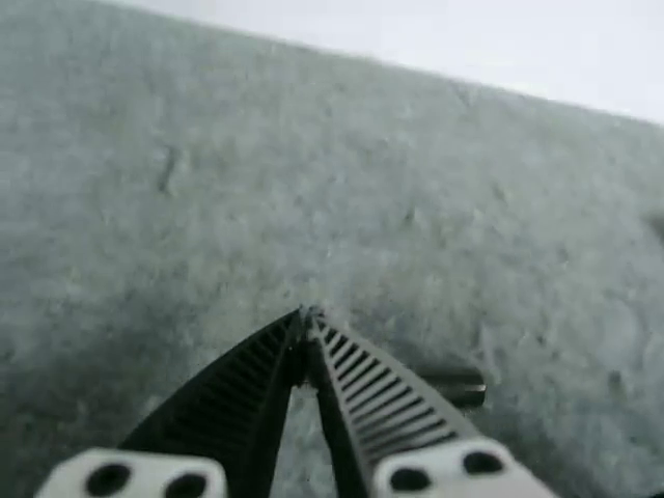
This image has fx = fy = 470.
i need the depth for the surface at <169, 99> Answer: 321 mm
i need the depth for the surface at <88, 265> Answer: 219 mm
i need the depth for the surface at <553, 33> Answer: 396 mm
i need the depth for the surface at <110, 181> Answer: 259 mm
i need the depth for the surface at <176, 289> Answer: 219 mm
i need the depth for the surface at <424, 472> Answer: 75 mm
